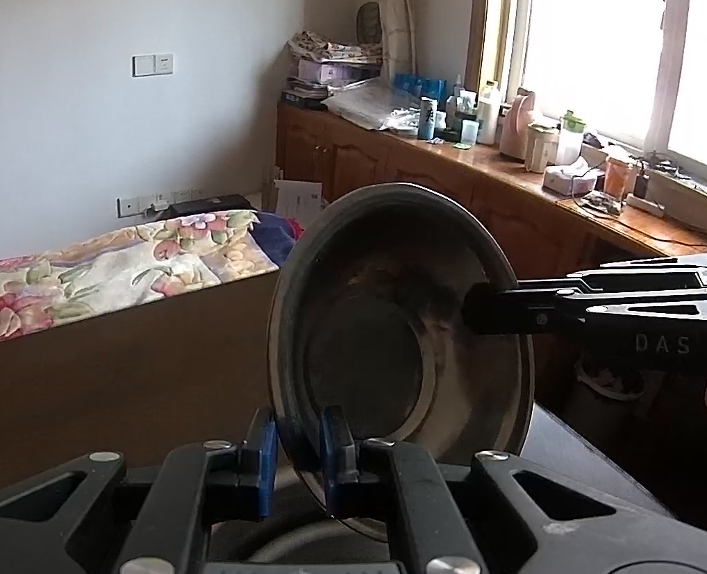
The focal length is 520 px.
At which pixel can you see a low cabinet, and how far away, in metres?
[438, 166], 1.510 metres

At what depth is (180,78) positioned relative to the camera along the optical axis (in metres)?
1.82

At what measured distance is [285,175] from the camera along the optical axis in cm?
216.1

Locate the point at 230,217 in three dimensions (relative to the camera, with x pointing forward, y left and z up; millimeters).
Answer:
(1396, 339, 193)

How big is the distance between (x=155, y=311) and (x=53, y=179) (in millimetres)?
1682

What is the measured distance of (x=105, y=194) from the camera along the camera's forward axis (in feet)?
6.11

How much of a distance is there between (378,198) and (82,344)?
305 mm

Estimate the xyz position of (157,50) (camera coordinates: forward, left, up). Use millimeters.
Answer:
(1725, 729, 913)

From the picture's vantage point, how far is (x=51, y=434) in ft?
0.93

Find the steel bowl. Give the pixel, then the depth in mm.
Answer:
(403, 319), 195 mm

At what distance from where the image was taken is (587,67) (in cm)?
151.0

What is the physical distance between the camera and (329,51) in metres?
1.84

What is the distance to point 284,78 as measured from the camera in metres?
2.06

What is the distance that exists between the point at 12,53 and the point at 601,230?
1946 mm

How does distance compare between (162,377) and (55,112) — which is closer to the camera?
(162,377)

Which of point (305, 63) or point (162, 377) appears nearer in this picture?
point (162, 377)

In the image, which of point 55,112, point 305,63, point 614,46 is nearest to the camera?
point 614,46

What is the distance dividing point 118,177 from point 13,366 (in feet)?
5.74

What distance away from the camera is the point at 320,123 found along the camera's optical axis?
1.90 meters
